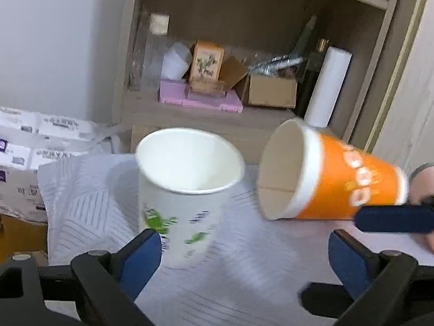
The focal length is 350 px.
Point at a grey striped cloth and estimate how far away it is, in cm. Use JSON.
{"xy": [259, 276], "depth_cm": 24.7}
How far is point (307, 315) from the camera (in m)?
0.223
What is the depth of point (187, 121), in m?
0.647
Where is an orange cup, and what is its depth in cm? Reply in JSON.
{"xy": [331, 178], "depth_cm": 27.9}
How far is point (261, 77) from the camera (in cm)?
74.0
